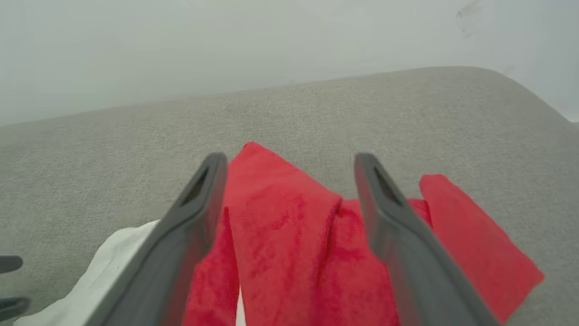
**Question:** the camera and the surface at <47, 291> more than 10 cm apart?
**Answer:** Yes.

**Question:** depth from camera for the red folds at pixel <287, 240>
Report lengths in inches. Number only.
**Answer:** 8.0

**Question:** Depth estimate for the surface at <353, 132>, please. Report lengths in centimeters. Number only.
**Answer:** 35.5

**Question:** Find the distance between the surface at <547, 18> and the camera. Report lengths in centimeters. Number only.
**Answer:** 58.8

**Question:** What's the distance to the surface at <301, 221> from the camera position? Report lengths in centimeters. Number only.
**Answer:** 20.9

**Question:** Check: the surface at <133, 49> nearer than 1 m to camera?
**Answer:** Yes.

